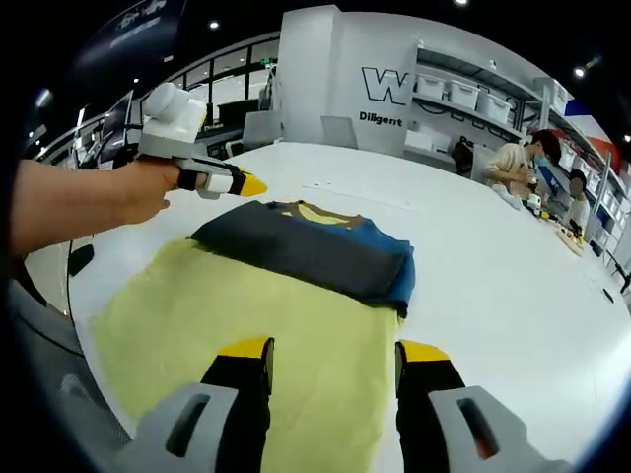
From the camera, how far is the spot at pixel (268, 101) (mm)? Around 1992 millimeters.
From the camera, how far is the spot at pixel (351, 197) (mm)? Around 460 millimeters.
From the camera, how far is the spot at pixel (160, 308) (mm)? Around 187 millimeters.
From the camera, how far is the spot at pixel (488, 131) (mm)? Around 1691 millimeters.
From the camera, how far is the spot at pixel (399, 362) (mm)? Around 89 millimeters.
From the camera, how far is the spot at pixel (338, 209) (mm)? Around 408 millimeters.
